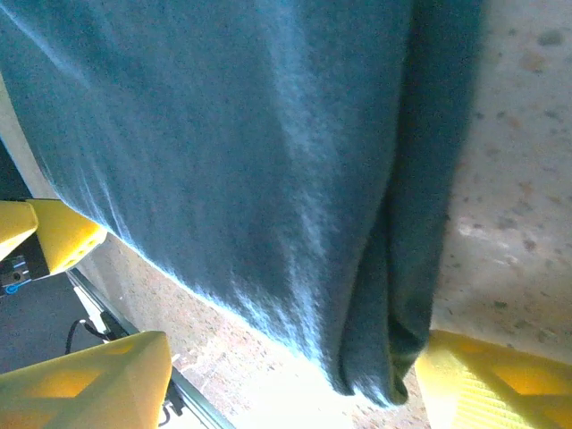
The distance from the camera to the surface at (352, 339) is 81 mm.
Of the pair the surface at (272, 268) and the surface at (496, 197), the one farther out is the surface at (272, 268).
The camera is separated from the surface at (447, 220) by 74 mm.
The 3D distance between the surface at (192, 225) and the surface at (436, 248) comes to 74 mm.
